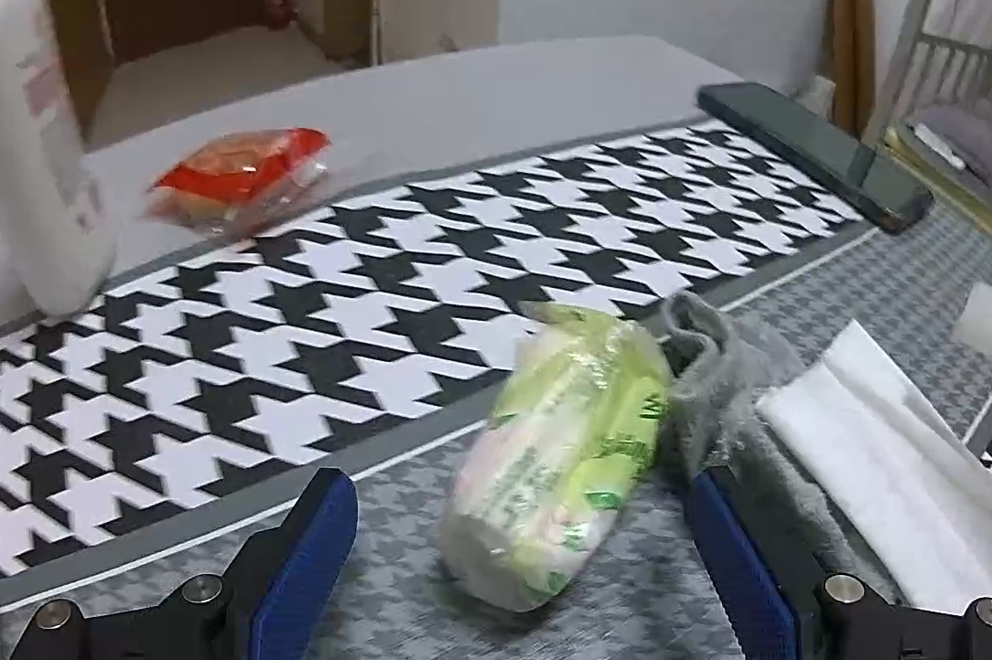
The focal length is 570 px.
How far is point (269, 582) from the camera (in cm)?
7.5
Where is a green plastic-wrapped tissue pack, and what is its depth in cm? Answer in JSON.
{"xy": [564, 449], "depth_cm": 11.8}
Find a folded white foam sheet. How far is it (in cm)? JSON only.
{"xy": [902, 467], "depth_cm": 12.5}
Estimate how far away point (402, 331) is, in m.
0.186
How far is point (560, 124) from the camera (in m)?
0.304
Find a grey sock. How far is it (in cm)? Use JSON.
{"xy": [719, 385], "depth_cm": 13.7}
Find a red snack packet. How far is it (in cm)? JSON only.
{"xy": [243, 175], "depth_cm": 21.0}
